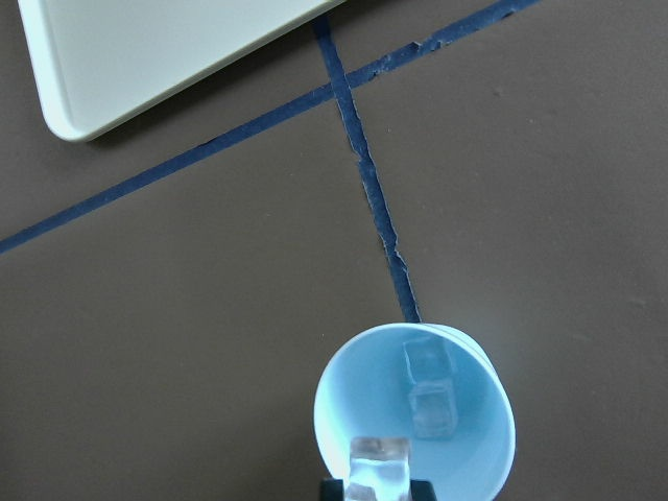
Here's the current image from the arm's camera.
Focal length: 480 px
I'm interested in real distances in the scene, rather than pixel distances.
distance pixel (363, 75) to pixel (495, 69) = 7.3 cm.
depth at pixel (129, 402) = 33.6 cm.
camera-nearest of pixel (363, 75) and pixel (157, 170) = Pixel (363, 75).
more distant of pixel (37, 310) / pixel (187, 451) = Pixel (37, 310).
distance from camera to pixel (495, 69) = 25.5 cm.
depth of pixel (365, 314) = 27.7 cm.
